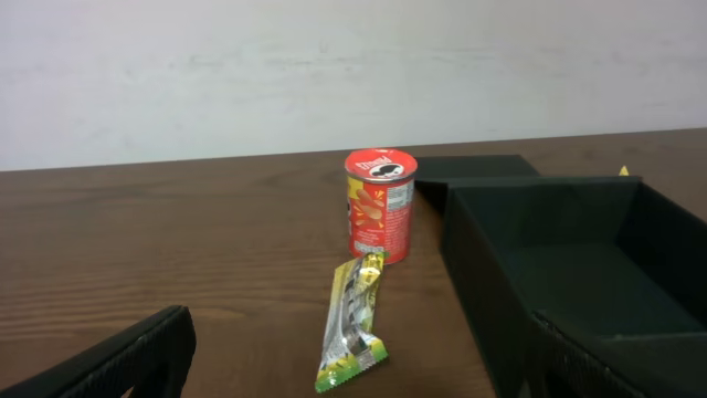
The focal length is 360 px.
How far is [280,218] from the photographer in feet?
1.458

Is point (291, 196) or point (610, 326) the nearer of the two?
point (610, 326)

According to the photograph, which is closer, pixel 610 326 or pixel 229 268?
pixel 610 326

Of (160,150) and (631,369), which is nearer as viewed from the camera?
(631,369)

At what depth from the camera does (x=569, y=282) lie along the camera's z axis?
1.122ft

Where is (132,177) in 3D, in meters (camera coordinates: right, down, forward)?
(-0.341, -0.033, 0.542)

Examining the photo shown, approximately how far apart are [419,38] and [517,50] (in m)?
0.173

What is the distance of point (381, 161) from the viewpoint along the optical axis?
13.90 inches

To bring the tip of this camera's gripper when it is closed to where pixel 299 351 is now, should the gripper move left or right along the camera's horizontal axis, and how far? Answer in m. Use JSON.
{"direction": "left", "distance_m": 0.043}

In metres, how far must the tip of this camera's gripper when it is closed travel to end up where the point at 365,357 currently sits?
0.170

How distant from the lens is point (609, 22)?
59.7 centimetres

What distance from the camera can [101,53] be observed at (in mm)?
528

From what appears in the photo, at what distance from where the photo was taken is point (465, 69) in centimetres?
60.6

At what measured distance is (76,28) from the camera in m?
0.510

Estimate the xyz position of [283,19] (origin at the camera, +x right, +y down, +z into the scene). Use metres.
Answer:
(-0.109, -0.270, 0.537)

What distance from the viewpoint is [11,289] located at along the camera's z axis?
341mm

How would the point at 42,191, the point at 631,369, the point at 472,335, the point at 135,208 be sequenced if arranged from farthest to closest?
the point at 42,191, the point at 135,208, the point at 472,335, the point at 631,369

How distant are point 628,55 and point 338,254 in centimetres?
63.9

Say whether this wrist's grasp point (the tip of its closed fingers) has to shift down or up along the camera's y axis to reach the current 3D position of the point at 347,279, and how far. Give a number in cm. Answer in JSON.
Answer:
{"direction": "down", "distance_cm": 3.4}

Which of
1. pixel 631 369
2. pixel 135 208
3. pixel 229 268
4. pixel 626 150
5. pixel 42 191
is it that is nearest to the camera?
pixel 631 369

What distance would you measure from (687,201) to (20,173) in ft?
3.183

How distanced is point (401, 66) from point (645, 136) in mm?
489

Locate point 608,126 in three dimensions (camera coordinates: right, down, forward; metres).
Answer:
(0.490, -0.141, 0.692)

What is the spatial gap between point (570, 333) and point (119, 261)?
42.2 cm

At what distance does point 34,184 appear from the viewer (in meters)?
0.527

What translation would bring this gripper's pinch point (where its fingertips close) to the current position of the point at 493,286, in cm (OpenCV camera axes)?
(10.0, 2.9, 16.3)

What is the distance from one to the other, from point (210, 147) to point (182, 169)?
7.0cm
